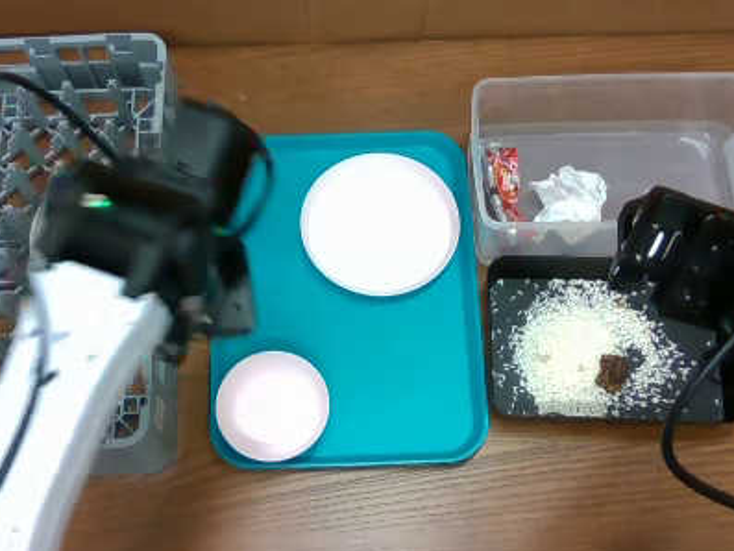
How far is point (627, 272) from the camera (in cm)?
52.3
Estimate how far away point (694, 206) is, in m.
0.492
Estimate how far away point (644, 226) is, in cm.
50.4
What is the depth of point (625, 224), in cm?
57.1
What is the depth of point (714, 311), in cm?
49.1
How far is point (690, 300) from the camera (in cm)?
50.3
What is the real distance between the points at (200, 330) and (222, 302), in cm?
2.6
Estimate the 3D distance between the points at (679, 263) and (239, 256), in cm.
30.8
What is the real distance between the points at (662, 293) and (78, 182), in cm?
34.4
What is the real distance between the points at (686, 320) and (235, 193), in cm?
29.0
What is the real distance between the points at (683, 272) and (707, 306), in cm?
2.6
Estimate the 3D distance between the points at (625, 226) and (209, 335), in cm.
30.5
